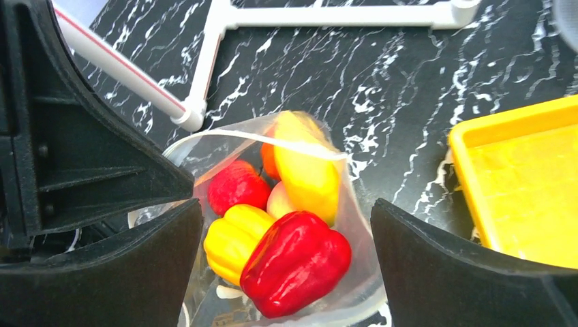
(1) How far must the fingertips go to be at the yellow tray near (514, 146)?
A) 501 millimeters
B) 1084 millimeters
C) 737 millimeters
D) 341 millimeters
Solution: D)
(2) depth from camera for the red pepper
A) 417 millimeters
B) 230 millimeters
C) 755 millimeters
Solution: B)
(3) How far do I shift left or right to line up with the red pepper?
Solution: right: 13 millimeters
